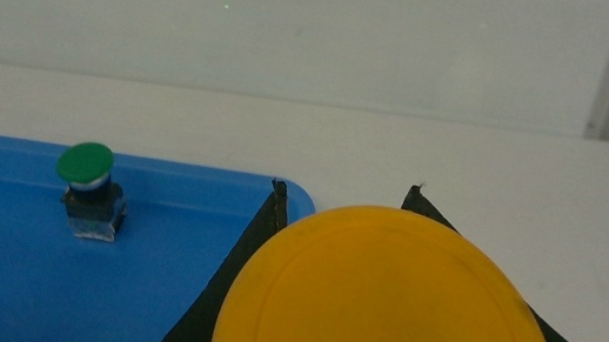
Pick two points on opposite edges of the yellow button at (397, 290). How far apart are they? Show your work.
Physical span ≈ 4.1 cm
Endpoints: (231, 290), (516, 290)
Span in the image = 516 - 231 = 285 px
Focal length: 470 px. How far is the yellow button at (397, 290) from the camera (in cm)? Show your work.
Distance from the camera = focal length * physical span / span in the image = 470 * 4.1 / 285 = 6.8 cm
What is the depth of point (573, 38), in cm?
53.2
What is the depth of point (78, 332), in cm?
31.2
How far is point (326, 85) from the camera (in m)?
0.551
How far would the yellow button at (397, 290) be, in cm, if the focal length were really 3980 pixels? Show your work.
Distance from the camera = focal length * physical span / span in the image = 3980 * 4.1 / 285 = 57.3 cm
